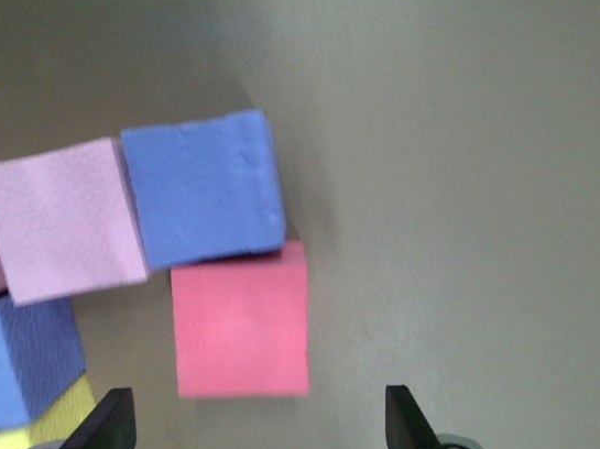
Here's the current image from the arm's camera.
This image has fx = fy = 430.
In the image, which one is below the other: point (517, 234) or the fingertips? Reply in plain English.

The fingertips appear below point (517, 234) in the image.

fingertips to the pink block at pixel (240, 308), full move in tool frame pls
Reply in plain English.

The TCP reaches the pink block at pixel (240, 308) after a tool-frame translation of 1.0 centimetres left, 2.7 centimetres up and 2.1 centimetres forward.

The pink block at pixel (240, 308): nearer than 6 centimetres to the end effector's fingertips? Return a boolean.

True

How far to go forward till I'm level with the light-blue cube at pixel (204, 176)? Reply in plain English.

Looking down the gripper's axis, the fingertips are behind the light-blue cube at pixel (204, 176) by 2.6 centimetres.

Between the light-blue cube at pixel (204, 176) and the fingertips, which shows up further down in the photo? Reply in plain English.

The fingertips are further down in the photo.

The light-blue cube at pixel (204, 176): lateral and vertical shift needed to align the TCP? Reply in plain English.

To aim the arm at the light-blue cube at pixel (204, 176), jog it 2.5 centimetres left and 8.2 centimetres up.

